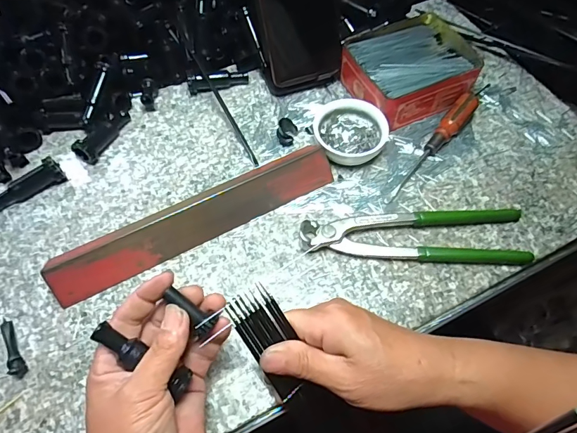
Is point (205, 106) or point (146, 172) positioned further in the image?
point (205, 106)

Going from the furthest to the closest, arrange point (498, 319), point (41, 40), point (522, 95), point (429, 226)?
point (498, 319), point (522, 95), point (41, 40), point (429, 226)

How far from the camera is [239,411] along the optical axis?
0.307 meters

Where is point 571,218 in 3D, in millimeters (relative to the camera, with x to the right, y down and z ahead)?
(266, 2, 387)

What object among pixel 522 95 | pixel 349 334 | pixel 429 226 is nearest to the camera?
pixel 349 334

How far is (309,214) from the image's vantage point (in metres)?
0.389

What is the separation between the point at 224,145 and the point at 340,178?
12.5 centimetres

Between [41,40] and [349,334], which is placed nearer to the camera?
[349,334]

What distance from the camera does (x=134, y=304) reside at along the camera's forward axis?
0.891 ft

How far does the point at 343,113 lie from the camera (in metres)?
0.437

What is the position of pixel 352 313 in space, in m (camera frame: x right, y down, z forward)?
(0.041, 0.062, 0.269)

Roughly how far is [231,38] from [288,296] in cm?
30.8

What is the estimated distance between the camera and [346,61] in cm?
44.3

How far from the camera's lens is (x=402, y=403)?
0.827ft

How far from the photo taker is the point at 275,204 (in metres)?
0.392

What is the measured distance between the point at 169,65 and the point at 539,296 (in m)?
0.787

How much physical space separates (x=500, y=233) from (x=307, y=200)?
7.08 inches

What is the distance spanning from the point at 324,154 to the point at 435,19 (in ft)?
0.729

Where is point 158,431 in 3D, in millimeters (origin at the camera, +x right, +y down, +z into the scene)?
(-71, 118, 231)

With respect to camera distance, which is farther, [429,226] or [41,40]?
[41,40]

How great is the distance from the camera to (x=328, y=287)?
35.4cm

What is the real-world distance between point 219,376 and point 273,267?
9.7 cm

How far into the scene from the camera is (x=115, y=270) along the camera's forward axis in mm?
355
